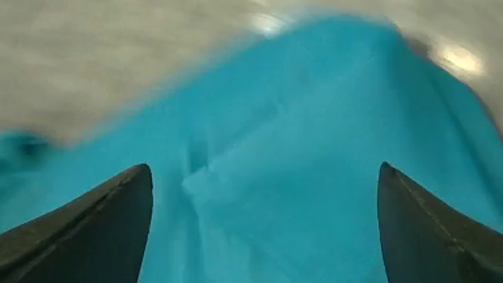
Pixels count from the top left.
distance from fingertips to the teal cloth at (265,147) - 12.9 cm.
